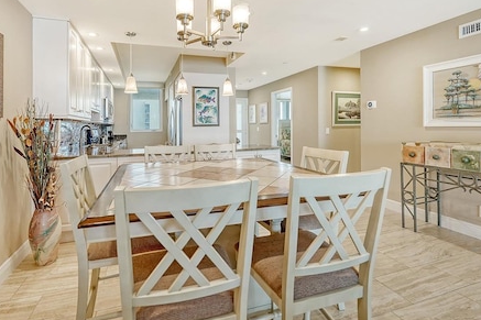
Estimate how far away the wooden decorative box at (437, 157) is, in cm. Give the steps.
Endpoints: (424, 155), (450, 155)
Actual size: about 25.9 cm
Apparent size = 450 - 424 = 26 px
Focal length: about 260 px
Depth = focal length * actual size / apparent size = 260 * 25.9 / 26 = 259.0 cm
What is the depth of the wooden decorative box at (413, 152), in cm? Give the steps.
Endpoints: (401, 153), (424, 153)
Actual size: about 26.1 cm
Apparent size = 424 - 401 = 23 px
Depth = focal length * actual size / apparent size = 260 * 26.1 / 23 = 295.0 cm
